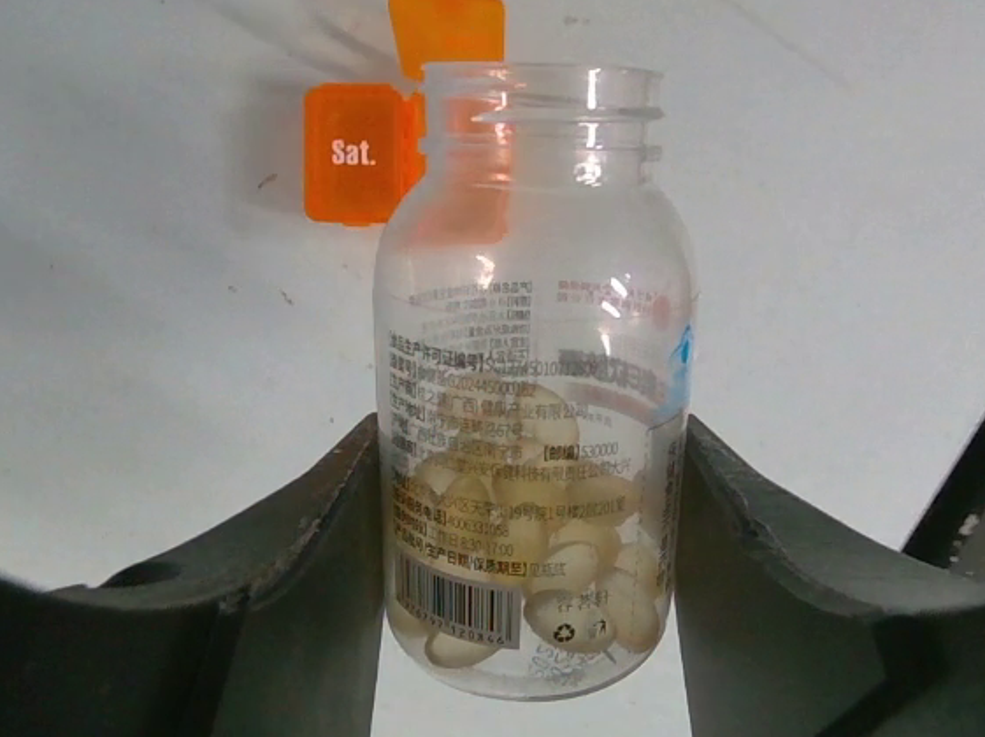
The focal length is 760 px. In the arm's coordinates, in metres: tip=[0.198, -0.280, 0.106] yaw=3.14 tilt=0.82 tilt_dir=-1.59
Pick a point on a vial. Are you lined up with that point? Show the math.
Vial: pixel (536, 292)
Where the gripper would land, going straight down: (541, 432)
Error right in the picture ≈ 0.000 m
Error up in the picture ≈ 0.028 m
Picture right, in the arm's axes = (cos(yaw), sin(yaw)) = (cos(3.14), sin(3.14)) = (-1.000, 0.002)
Picture up, in the arm's axes = (-sin(yaw), cos(yaw)) = (-0.002, -1.000)
Move = error right * picture right + error up * picture up = 0.000 * (-1.000, 0.002) + 0.028 * (-0.002, -1.000) = (0.000, -0.028) m
Goal = tip + move = (0.198, -0.280) + (0.000, -0.028) = (0.198, -0.308) m
Distance to move = sqrt(0.000^2 + (-0.028)^2) = 0.028 m
Lined up (within 0.02 m)? 0.028 >= 0.02, so no
